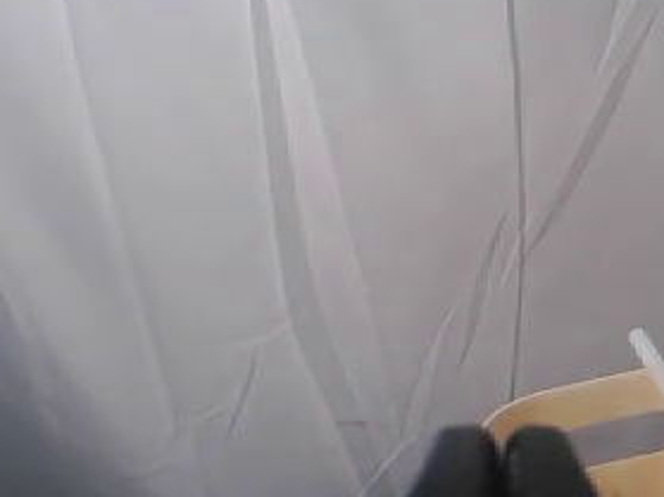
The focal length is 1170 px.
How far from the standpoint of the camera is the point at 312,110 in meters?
0.821

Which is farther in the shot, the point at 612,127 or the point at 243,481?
the point at 243,481

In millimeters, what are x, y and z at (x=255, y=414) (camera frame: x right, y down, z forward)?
(-54, 122, 884)

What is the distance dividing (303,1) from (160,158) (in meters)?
0.146

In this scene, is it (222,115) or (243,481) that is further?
(243,481)

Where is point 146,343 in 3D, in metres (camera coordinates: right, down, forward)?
(-0.131, 0.067, 0.871)

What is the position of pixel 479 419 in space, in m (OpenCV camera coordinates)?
(0.111, 0.129, 0.881)

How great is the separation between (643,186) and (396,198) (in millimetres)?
182

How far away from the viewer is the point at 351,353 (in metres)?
0.867

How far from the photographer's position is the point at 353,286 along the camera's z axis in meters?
0.853

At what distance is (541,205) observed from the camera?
840 mm

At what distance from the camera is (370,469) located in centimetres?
89.3

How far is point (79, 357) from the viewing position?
0.878 meters

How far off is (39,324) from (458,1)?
1.226 ft

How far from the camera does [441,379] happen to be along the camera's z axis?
2.858ft

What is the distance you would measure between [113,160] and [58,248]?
7.5cm

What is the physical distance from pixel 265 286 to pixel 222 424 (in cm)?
11.2

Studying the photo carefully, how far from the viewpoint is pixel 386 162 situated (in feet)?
2.723

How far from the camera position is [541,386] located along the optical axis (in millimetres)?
873

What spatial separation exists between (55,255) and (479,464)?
2.544ft
